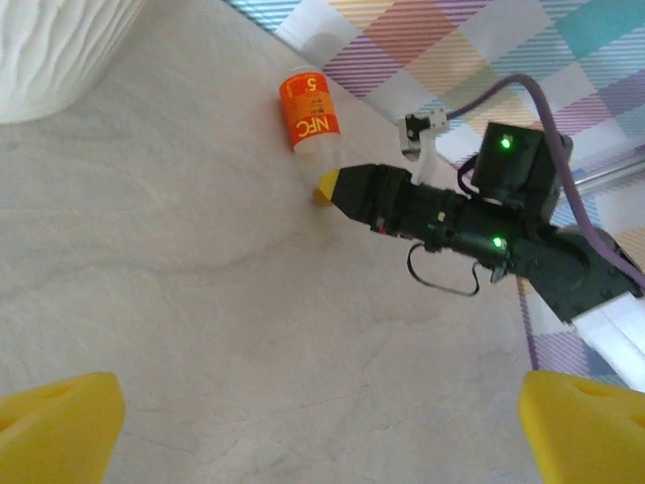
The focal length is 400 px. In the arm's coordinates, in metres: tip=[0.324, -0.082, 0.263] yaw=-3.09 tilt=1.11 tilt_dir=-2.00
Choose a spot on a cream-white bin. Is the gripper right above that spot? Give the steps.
Cream-white bin: at (50, 50)
Where the gripper would land: (65, 423)
Error right in the image ≈ -0.076 m
Error up in the image ≈ 0.192 m
Image right, in the arm's axes = (cos(yaw), sin(yaw)) = (cos(-3.09), sin(-3.09)) = (-0.999, -0.052)
Image up, in the arm's axes = (-sin(yaw), cos(yaw)) = (0.052, -0.999)
Move = error right × image right + error up × image up = -0.076 × (-0.999, -0.052) + 0.192 × (0.052, -0.999) = (0.086, -0.188) m
New position = tip + move = (0.324, -0.082) + (0.086, -0.188) = (0.410, -0.270) m
Distance to move = √(0.086² + (-0.188)²) = 0.207 m
Lined up (within 0.02 m)? 0.207 ≥ 0.02, so no
